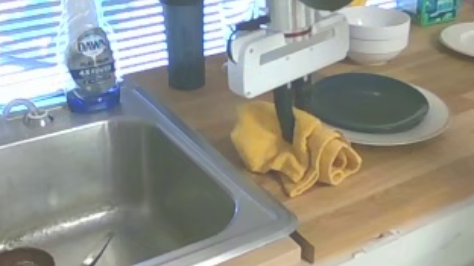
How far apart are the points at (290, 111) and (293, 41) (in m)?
0.10
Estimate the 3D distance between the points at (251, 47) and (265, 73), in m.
0.05
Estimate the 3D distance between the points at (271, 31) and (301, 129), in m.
0.17
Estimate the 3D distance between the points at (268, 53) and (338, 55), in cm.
13.5
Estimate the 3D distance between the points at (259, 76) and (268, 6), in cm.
9.1
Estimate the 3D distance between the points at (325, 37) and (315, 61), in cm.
3.8
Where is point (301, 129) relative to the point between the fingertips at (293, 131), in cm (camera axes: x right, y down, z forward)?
1.0, -0.3, -0.7
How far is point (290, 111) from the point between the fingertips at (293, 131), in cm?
4.4
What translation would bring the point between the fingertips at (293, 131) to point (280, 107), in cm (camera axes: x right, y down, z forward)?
-2.3, -3.6, -2.4
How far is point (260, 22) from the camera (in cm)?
78.1
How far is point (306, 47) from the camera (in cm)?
82.7
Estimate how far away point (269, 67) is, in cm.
79.5
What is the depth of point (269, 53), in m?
0.79
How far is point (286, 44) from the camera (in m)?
0.81
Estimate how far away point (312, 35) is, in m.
0.83
